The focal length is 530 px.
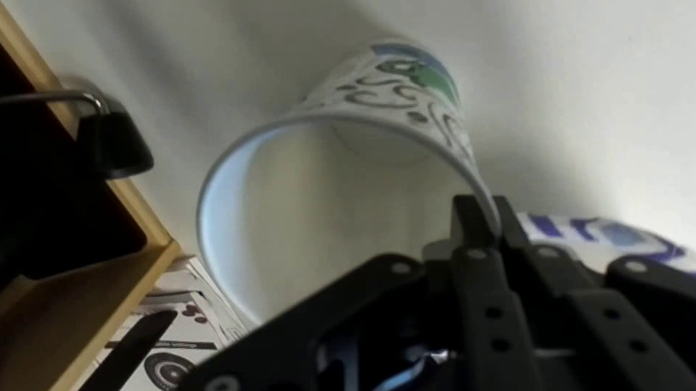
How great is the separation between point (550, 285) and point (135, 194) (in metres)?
0.243

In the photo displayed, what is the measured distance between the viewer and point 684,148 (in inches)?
8.51

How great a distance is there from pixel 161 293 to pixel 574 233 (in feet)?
0.763

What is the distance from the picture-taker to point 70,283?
12.38 inches

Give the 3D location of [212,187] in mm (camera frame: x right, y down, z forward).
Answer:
(-39, -2, 159)

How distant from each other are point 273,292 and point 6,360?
6.61 inches

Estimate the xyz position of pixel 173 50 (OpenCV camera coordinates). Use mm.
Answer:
(-81, -68, 253)

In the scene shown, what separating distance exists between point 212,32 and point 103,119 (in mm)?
73

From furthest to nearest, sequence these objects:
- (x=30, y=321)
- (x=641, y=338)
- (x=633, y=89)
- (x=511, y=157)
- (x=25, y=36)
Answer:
1. (x=30, y=321)
2. (x=25, y=36)
3. (x=511, y=157)
4. (x=633, y=89)
5. (x=641, y=338)

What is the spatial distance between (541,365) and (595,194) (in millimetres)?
165

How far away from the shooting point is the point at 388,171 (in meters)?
0.237

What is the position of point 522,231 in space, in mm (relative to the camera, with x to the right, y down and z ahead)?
(48, 10, 145)

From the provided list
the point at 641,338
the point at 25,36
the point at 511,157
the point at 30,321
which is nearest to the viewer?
the point at 641,338

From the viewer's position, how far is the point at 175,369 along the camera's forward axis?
353 mm

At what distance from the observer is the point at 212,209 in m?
0.165

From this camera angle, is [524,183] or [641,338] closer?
[641,338]

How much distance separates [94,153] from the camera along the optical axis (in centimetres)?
27.0

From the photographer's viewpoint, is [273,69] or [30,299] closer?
[273,69]

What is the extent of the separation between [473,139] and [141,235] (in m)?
0.192

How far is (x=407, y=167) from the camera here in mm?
236

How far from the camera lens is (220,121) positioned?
0.267 meters

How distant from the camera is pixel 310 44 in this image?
0.234 meters

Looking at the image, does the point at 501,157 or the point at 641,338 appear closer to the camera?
the point at 641,338
